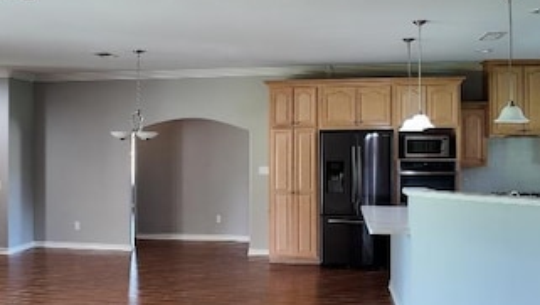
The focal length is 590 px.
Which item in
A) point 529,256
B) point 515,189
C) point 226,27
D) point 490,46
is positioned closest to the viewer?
point 529,256

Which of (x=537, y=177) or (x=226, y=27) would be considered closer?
(x=226, y=27)

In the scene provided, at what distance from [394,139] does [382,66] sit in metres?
1.12

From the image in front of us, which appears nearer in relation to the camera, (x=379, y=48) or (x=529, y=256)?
(x=529, y=256)

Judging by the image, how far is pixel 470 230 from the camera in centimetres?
401

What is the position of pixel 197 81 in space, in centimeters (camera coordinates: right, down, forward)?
(-102, -99, 824)

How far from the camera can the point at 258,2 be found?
14.1 feet

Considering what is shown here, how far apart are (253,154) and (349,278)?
2278 millimetres

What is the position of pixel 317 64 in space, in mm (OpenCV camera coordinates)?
(601, -1139, 7742)

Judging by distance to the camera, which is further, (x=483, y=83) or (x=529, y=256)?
(x=483, y=83)

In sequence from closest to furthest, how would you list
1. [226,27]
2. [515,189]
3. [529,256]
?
1. [529,256]
2. [226,27]
3. [515,189]

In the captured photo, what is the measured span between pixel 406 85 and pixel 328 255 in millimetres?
2262

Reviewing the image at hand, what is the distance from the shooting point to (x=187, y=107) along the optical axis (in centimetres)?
827

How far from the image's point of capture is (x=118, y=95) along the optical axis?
842cm

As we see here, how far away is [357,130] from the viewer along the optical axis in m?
7.28

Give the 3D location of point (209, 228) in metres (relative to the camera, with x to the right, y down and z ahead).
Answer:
(-0.99, 1.22, 9.54)

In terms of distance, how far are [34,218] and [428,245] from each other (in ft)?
20.7

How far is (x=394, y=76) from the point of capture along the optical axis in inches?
297

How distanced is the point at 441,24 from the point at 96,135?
5.23 meters

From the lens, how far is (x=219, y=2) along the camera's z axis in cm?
430

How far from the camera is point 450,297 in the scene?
4170mm

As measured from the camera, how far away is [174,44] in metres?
6.05

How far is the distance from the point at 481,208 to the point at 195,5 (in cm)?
245
